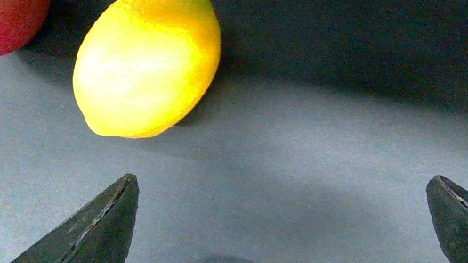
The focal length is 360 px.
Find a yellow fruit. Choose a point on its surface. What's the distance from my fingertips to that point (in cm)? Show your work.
Where the fingertips would meet: at (278, 188), depth ≈ 10.0 cm
Yellow fruit: at (147, 63), depth ≈ 14.9 cm
Forward = object depth - fingertip depth = 14.9 - 10.0 = 4.9 cm
Right of the fingertips ≈ -5.1 cm
Down from the fingertips ≈ -4.1 cm
Distance = √(forward² + right² + down²) = √(4.9² + (-5.1)² + (-4.1)²) = 8.2 cm
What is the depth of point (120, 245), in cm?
8.9
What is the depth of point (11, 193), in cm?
21.8
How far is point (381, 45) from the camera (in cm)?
18.9
